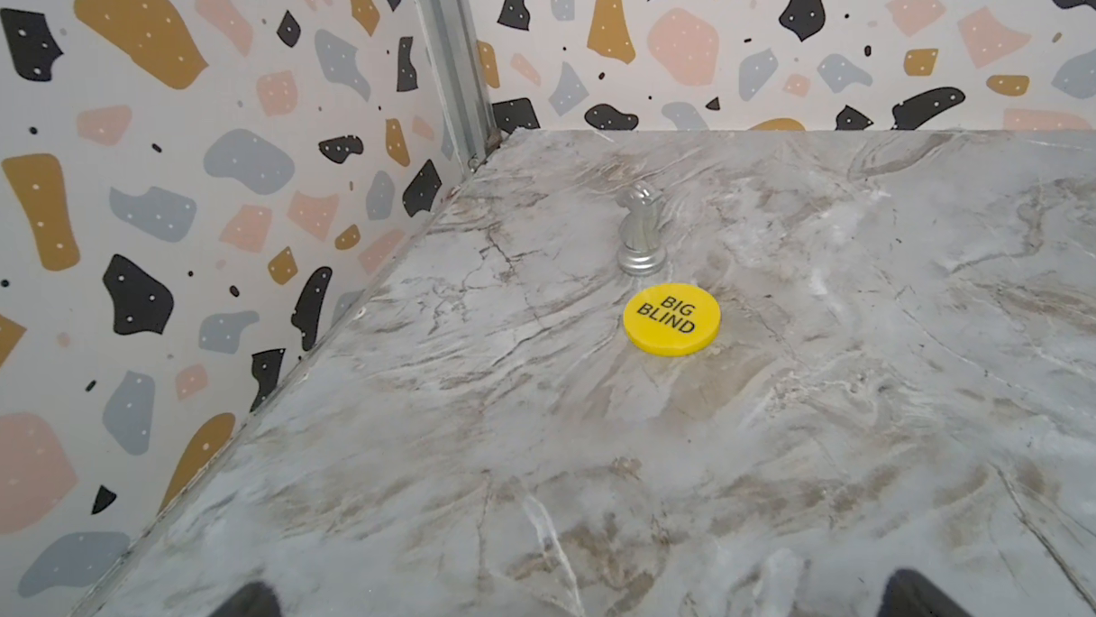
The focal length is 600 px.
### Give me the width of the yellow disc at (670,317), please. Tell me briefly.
Just about 5.0 centimetres.

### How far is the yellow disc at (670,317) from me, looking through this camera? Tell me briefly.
Roughly 31.5 centimetres from the viewpoint.

